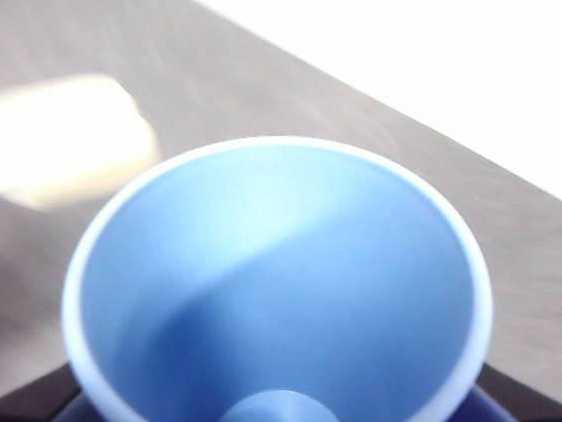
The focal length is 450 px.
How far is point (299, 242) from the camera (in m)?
0.124
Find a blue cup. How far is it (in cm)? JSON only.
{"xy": [280, 301], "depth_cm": 13.9}
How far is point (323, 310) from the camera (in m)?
0.136
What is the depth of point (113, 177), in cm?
47.6
